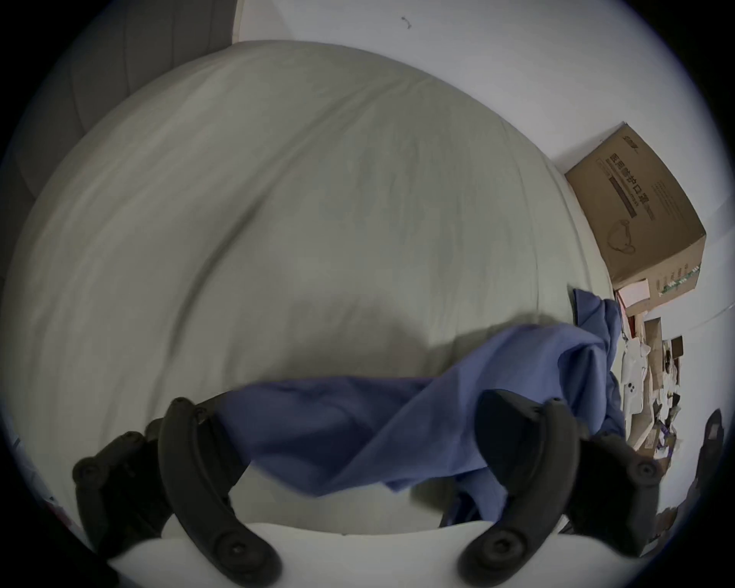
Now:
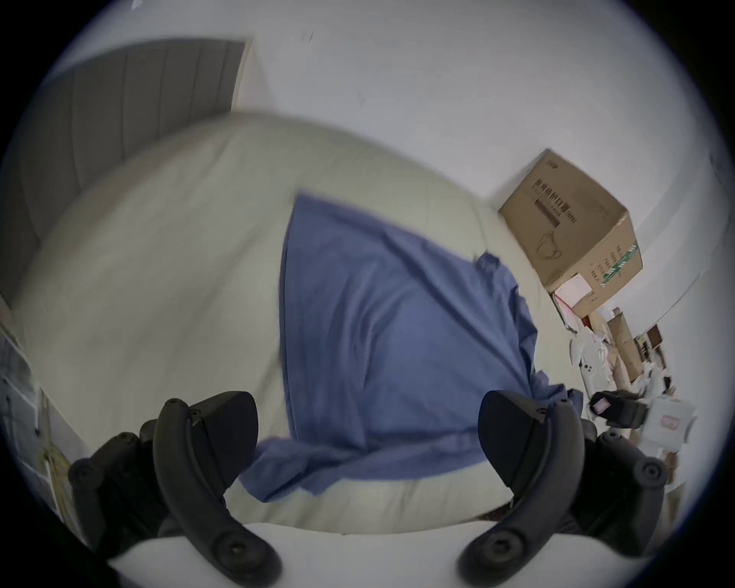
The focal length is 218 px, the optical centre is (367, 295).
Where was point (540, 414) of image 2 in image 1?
on the gripper
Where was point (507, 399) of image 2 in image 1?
on the gripper
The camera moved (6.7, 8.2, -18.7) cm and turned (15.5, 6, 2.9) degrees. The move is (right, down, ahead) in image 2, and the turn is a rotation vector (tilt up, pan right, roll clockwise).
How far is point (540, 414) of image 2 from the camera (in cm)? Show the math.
Same point in image 1: it moves with the camera, so can't triangulate
Depth by eye ≈ 5.0 cm
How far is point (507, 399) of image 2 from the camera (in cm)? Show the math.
Same point in image 1: it moves with the camera, so can't triangulate
Depth by eye ≈ 6.8 cm
